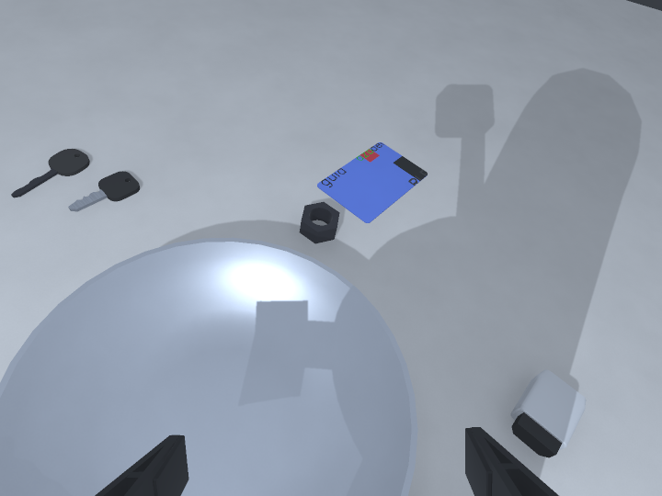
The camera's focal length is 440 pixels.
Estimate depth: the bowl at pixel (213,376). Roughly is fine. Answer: Approx. 24cm
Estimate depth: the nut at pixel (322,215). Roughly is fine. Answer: Approx. 32cm
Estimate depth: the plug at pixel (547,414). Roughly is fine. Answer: Approx. 25cm
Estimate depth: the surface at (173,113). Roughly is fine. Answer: Approx. 38cm
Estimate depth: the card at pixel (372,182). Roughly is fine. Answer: Approx. 36cm
